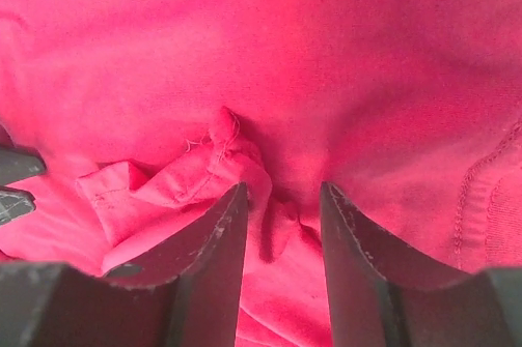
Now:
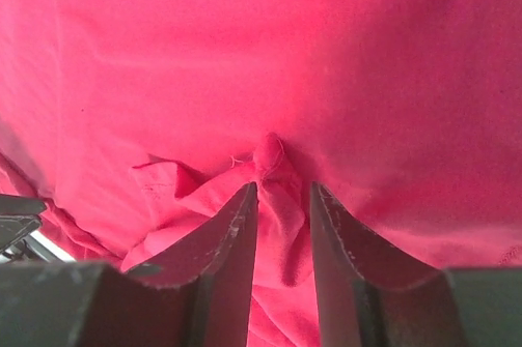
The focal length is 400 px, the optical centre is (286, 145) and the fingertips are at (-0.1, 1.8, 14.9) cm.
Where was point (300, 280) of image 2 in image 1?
[276, 254]
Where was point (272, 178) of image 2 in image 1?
[233, 149]
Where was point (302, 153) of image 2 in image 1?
[255, 121]
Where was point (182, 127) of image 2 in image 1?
[127, 122]
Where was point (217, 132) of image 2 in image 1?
[164, 118]
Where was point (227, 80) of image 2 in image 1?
[167, 60]
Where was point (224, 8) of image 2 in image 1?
out of view
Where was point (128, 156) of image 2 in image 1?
[73, 170]
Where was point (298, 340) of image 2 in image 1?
[281, 329]
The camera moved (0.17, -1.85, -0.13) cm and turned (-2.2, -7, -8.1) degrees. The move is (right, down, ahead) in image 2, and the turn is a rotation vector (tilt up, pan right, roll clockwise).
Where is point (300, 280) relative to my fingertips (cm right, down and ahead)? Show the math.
In image 1: (276, 254)
Lens distortion: small
With the camera's turn undone = (276, 254) rotated by (2.2, 7, 8.1) degrees = (311, 239)
Disparity in y = 239 - 280 = -41 px
Pixels from centre = 239 - 145 = 94 px
Depth = (focal length × move down - pixels from centre × move ahead) / disparity = (400 × (-1.85) - 94 × (-0.13)) / (-41) = (-740 - (-12.22)) / (-41) = -727.78 / (-41) = 17.8 cm
Right of the camera = (x - centre x) × depth / focal length = (300 - 286) × 17.8 / 400 = 0.6 cm
Down from the camera = (y - centre y) × depth / focal length = (280 - 145) × 17.8 / 400 = 6.0 cm
From the fingertips = (right, down, depth) - fingertips = (0.6, 6.0, 17.8) - (-0.1, 1.8, 14.9) = (0.7, 4.2, 2.9) cm
Between the fingers? no
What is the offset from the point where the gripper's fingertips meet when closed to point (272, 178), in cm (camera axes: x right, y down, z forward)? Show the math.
In image 1: (233, 149)
Lens distortion: small
With the camera's turn undone = (233, 149) rotated by (2.2, 7, 8.1) degrees = (283, 130)
Disparity in y = 130 - 178 = -48 px
Pixels from centre = 130 - 145 = -15 px
Depth = (focal length × move down - pixels from centre × move ahead) / disparity = (400 × (-1.85) - (-15) × (-0.13)) / (-48) = (-740 - 1.95) / (-48) = -741.95 / (-48) = 15.5 cm
Right of the camera = (x - centre x) × depth / focal length = (272 - 286) × 15.5 / 400 = -0.5 cm
Down from the camera = (y - centre y) × depth / focal length = (178 - 145) × 15.5 / 400 = 1.3 cm
From the fingertips = (right, down, depth) - fingertips = (-0.5, 1.3, 15.5) - (-0.1, 1.8, 14.9) = (-0.4, -0.5, 0.6) cm
Between the fingers? maybe
